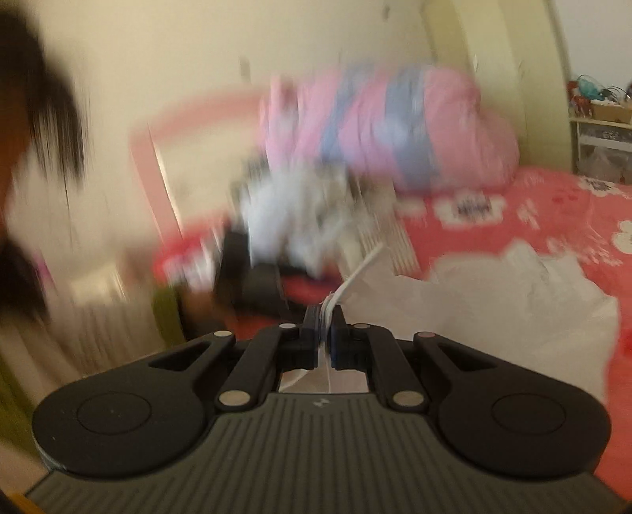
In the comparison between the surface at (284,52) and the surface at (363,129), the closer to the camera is the surface at (363,129).
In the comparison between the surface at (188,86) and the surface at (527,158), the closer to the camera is the surface at (188,86).
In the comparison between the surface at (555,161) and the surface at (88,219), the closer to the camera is the surface at (88,219).
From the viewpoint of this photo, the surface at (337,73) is 104.3cm away.
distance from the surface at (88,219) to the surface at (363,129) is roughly 126.8cm
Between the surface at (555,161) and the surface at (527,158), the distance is 22.6cm.
